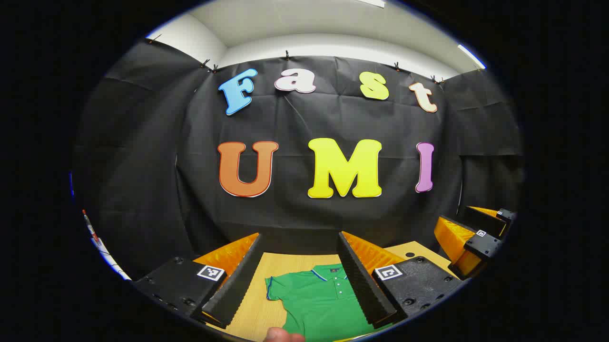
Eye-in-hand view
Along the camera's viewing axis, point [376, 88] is 69cm out.
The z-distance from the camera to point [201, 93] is 63cm.
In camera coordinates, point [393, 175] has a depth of 63cm.
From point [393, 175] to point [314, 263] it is 58cm.
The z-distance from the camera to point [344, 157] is 65cm.
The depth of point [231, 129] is 67cm.
